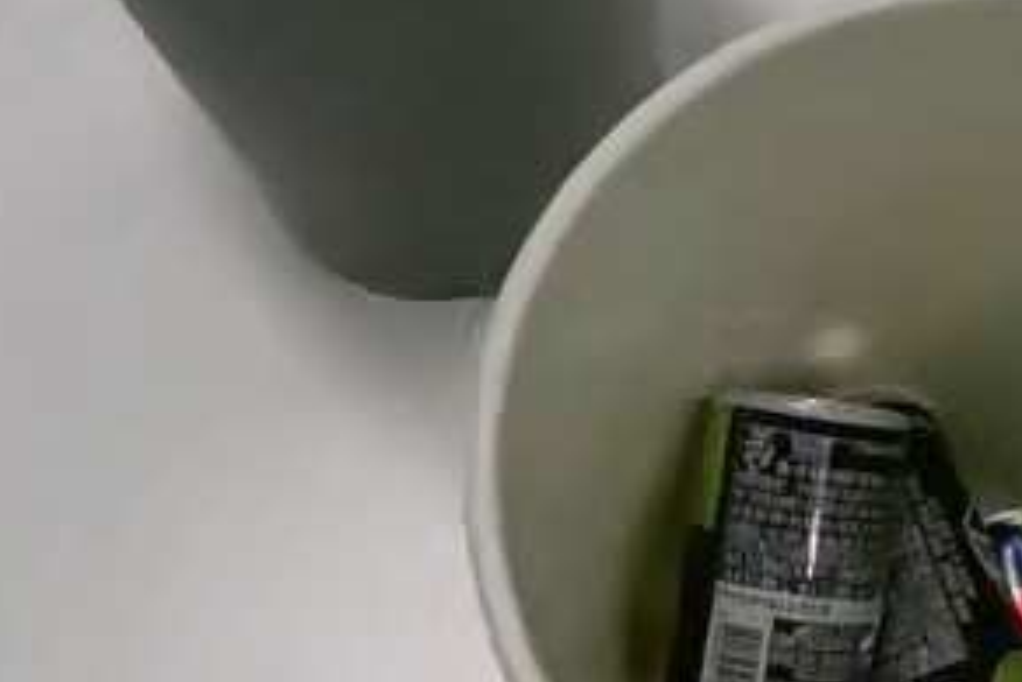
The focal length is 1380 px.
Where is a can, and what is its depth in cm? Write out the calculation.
Pixel: (789, 536)
Edges: (680, 590), (881, 621)
Apparent size = √((881 - 680)² + (621 - 590)²) = 203 px
Actual size ≈ 5.3 cm
Distance from the camera = focal length × actual size / apparent size = 1380 × 5.3 / 203 = 36.0 cm
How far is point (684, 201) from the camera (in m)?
0.295
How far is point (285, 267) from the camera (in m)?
0.534
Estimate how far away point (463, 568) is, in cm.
48.2
